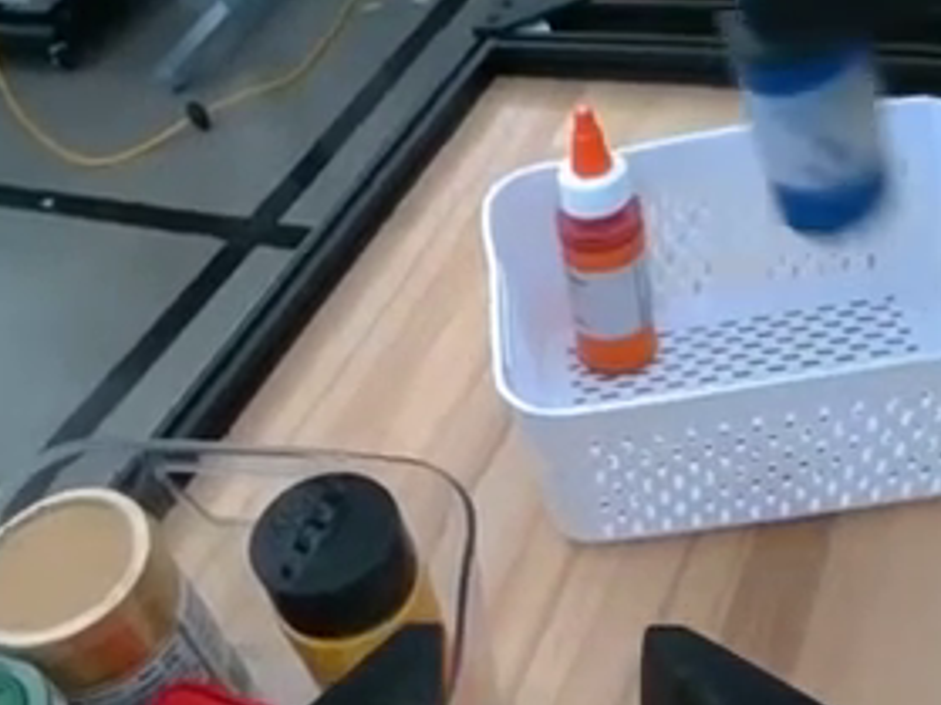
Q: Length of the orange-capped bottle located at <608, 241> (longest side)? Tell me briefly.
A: I'd say 0.114 metres.
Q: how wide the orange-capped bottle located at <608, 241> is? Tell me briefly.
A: Maybe 0.034 metres.
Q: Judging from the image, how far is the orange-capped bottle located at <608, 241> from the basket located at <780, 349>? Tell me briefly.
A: Approximately 0.099 metres.
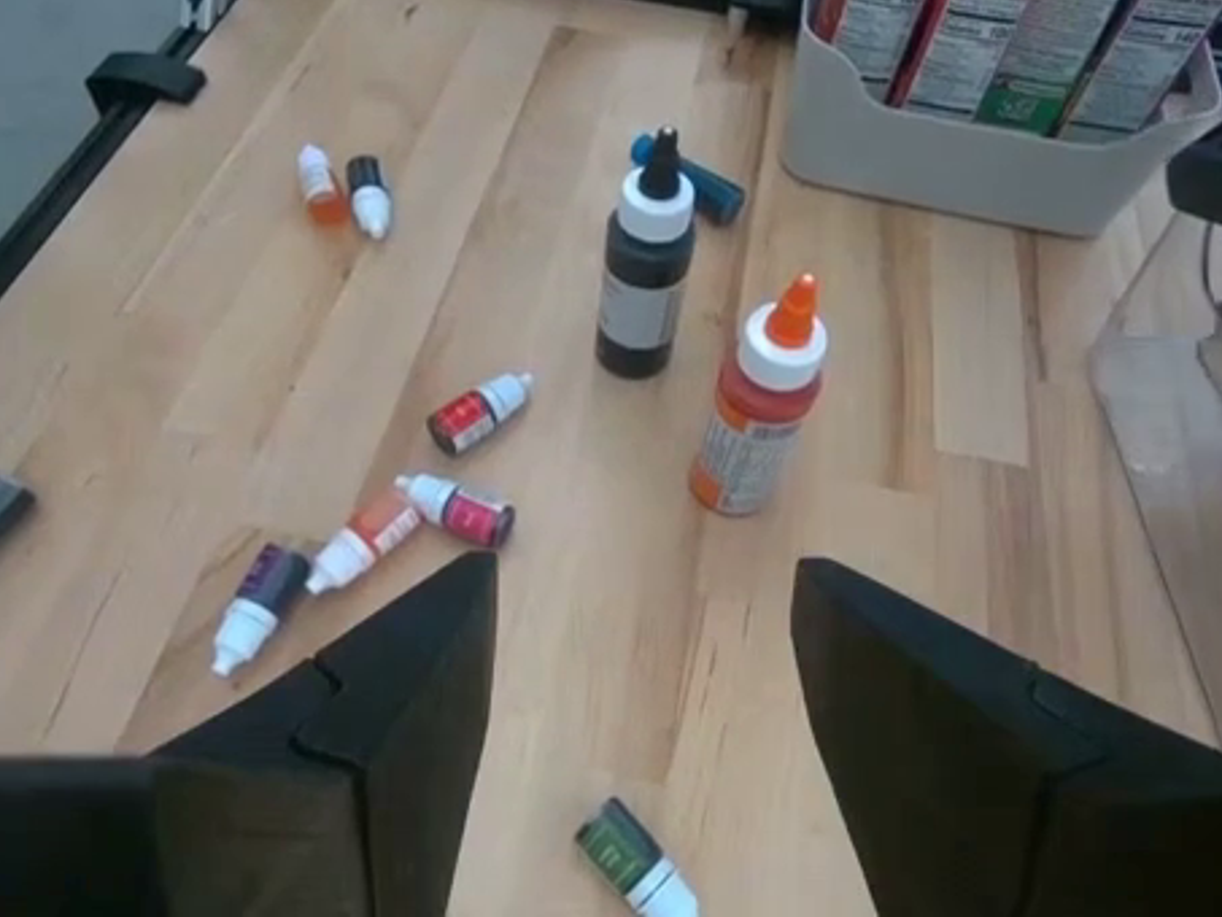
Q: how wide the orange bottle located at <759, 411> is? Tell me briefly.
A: Maybe 0.034 metres.
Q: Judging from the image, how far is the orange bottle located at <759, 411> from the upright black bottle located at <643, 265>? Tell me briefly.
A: Approximately 0.077 metres.
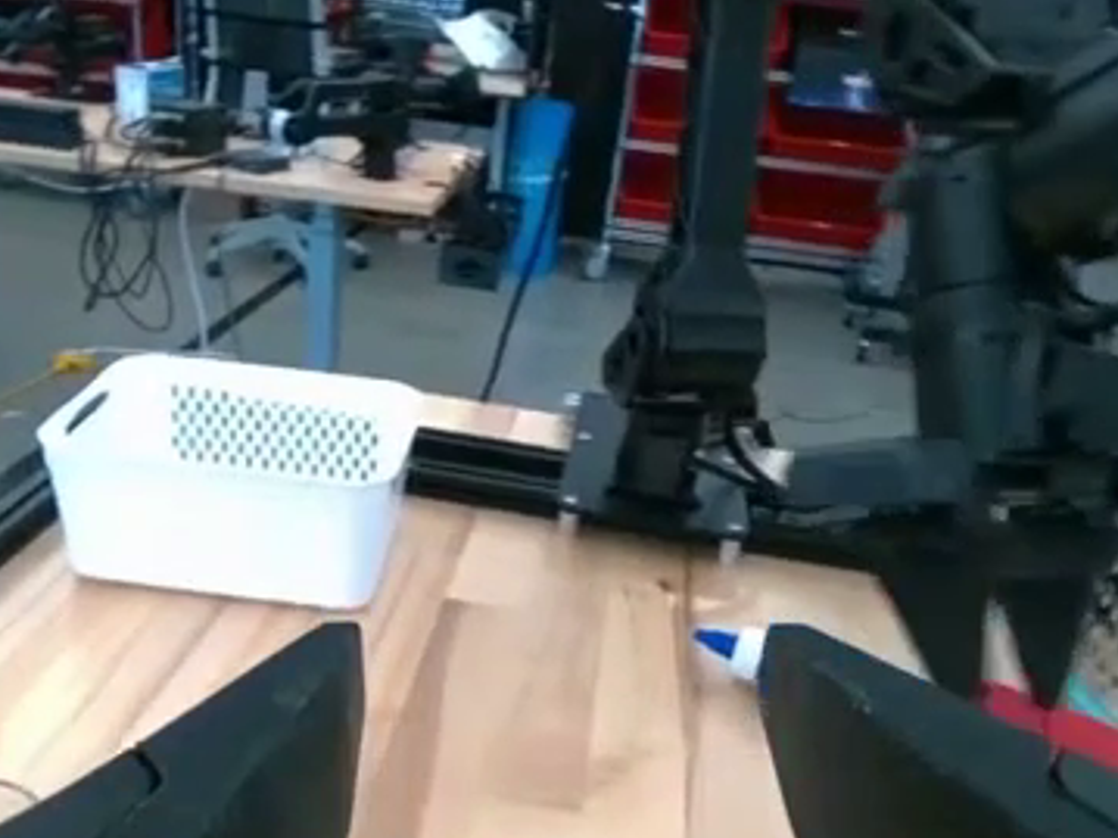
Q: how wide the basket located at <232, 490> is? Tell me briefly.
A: Maybe 0.187 metres.
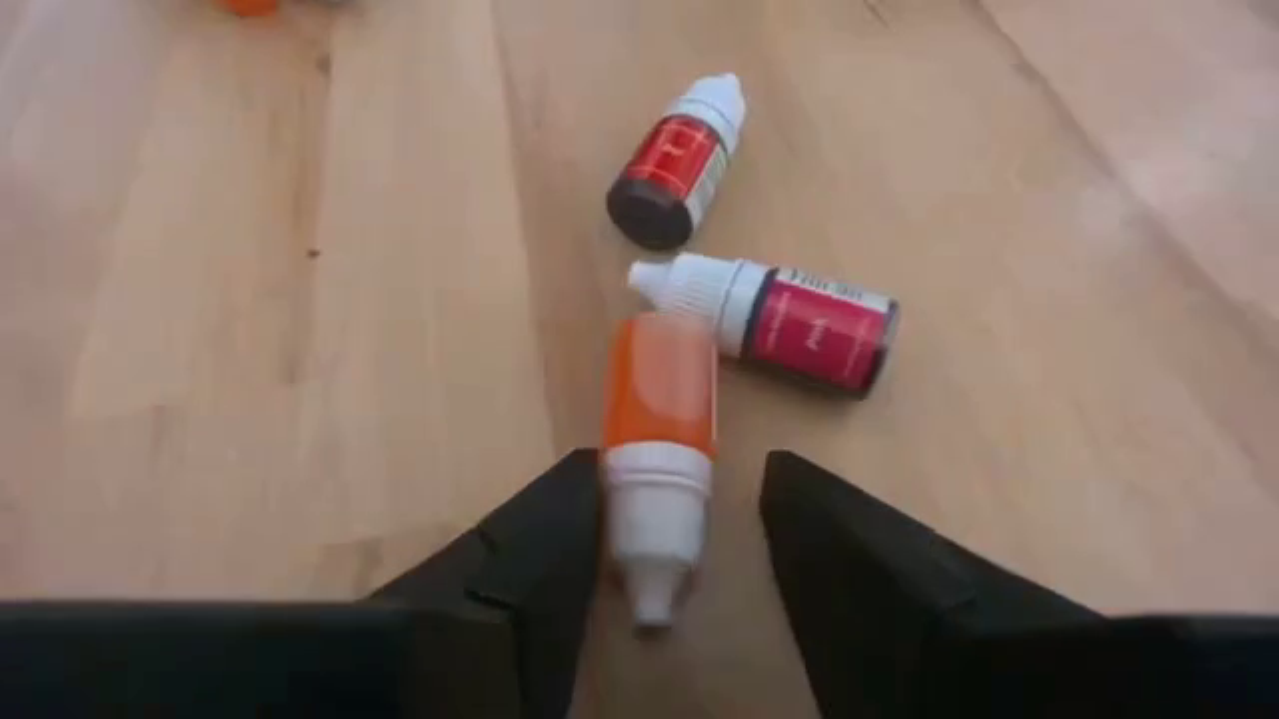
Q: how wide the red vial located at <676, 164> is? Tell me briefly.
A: Maybe 0.017 metres.
